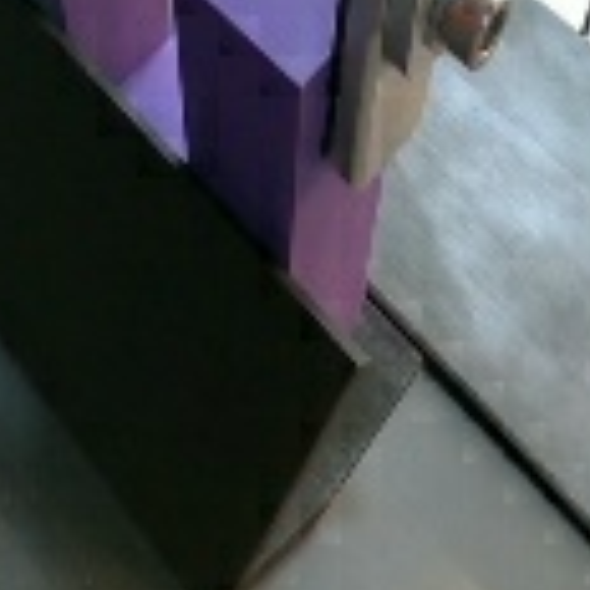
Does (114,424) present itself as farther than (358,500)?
No

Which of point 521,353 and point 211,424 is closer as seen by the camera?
point 211,424

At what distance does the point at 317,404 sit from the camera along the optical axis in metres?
0.146

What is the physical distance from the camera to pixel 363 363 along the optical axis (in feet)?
0.472

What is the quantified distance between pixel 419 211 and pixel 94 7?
0.247 metres

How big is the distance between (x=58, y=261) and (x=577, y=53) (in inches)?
14.73

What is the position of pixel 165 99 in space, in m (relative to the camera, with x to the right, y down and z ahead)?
(-0.034, -0.038, 0.204)

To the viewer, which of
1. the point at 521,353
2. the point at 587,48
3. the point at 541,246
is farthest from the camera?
the point at 587,48

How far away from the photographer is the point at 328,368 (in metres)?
0.145

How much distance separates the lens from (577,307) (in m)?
0.391

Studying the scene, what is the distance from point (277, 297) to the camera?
0.148 meters

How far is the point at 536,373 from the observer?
375 millimetres

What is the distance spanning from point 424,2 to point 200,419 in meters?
0.075

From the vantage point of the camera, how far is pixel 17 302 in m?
0.170

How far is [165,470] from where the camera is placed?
0.519 ft

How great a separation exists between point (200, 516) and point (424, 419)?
0.601 ft

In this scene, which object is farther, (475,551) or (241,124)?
(475,551)

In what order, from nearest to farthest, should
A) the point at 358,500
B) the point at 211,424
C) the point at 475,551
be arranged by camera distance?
the point at 211,424 < the point at 358,500 < the point at 475,551

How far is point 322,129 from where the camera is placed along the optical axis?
135mm

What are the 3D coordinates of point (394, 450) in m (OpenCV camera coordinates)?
(0.034, 0.040, 0.281)

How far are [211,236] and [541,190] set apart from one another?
30.2 cm

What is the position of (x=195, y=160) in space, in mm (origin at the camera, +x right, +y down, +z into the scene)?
(-20, -20, 157)
